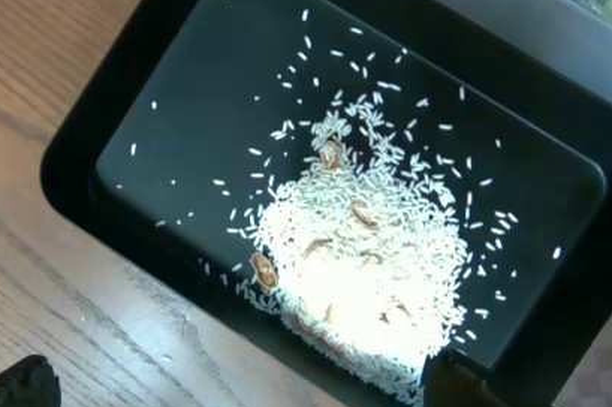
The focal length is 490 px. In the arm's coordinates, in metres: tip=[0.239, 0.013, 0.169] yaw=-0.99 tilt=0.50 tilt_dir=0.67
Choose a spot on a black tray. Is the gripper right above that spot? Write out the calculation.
Black tray: pixel (596, 171)
Going straight down, the gripper lands at: (248, 279)
Error right in the image ~ 0.189 m
Error up in the image ~ 0.062 m
Image right, in the arm's axes = (cos(yaw), sin(yaw)) = (cos(-0.99), sin(-0.99)) = (0.549, -0.836)
Image up, in the arm's axes = (-sin(yaw), cos(yaw)) = (0.836, 0.549)
Move = error right * image right + error up * image up = 0.189 * (0.549, -0.836) + 0.062 * (0.836, 0.549) = (0.156, -0.124) m
Goal = tip + move = (0.239, 0.013) + (0.156, -0.124) = (0.395, -0.111) m
Distance to move = sqrt(0.156**2 + (-0.124)**2) = 0.199 m
Lined up (within 0.02 m)? 0.199 >= 0.02, so no
